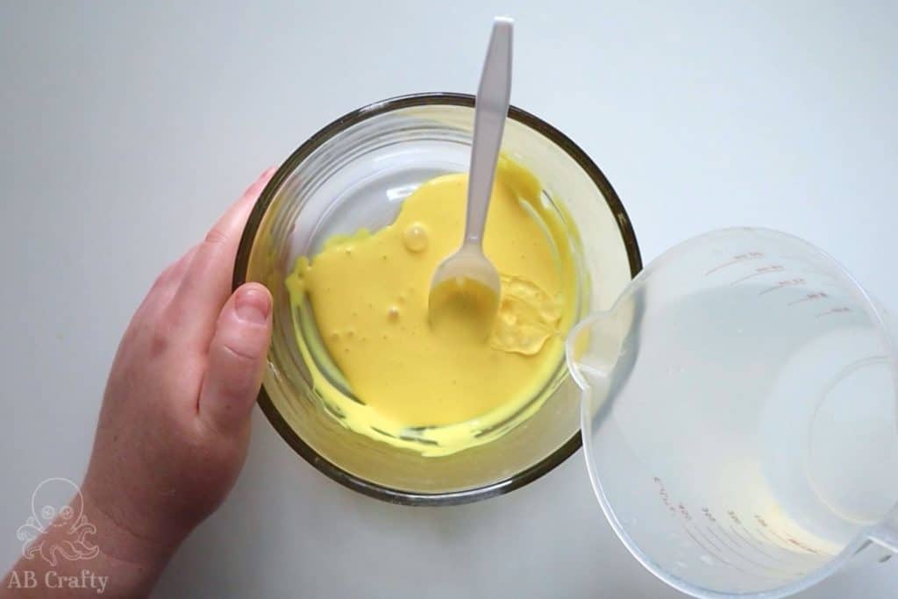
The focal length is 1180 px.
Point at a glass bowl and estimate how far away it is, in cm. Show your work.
Location: (374, 197)
Edges: (420, 502), (427, 94)
Span in the image = sqrt((427 - 420)**2 + (502 - 94)**2) = 408 px
True span ~ 17.9 cm
Distance = focal length * true span / span in the image = 1180 * 17.9 / 408 = 51.8 cm
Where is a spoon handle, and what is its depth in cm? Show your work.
Location: (488, 126)
Edges: (472, 244), (503, 17)
Span in the image = sqrt((503 - 472)**2 + (244 - 17)**2) = 229 px
True span ~ 8.6 cm
Distance = focal length * true span / span in the image = 1180 * 8.6 / 229 = 44.3 cm
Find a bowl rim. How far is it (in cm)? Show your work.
Location: (264, 207)
Edges: (397, 501), (447, 91)
Span in the image = sqrt((447 - 397)**2 + (501 - 91)**2) = 413 px
True span ~ 17.1 cm
Distance = focal length * true span / span in the image = 1180 * 17.1 / 413 = 48.9 cm
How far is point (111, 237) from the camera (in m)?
0.55
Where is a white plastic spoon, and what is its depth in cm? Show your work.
Location: (469, 260)
Edges: (463, 310), (503, 17)
Span in the image = sqrt((503 - 463)**2 + (310 - 17)**2) = 296 px
True span ~ 12.1 cm
Distance = focal length * true span / span in the image = 1180 * 12.1 / 296 = 48.2 cm
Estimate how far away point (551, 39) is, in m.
0.54
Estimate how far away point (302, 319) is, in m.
0.53
